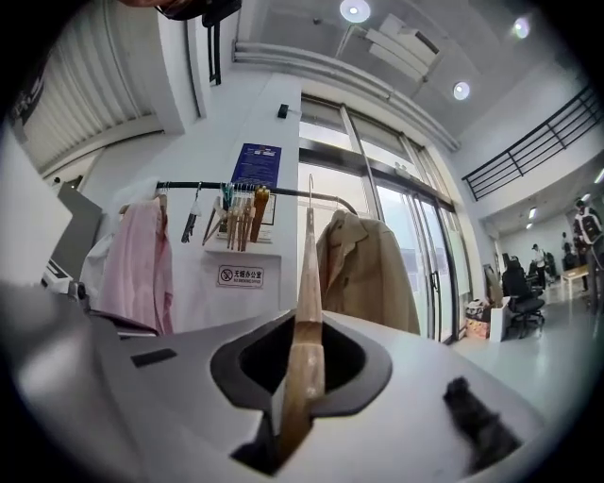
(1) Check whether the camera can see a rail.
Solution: Yes.
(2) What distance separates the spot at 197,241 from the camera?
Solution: ~0.713 meters.
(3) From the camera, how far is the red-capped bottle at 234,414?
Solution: Not in frame.
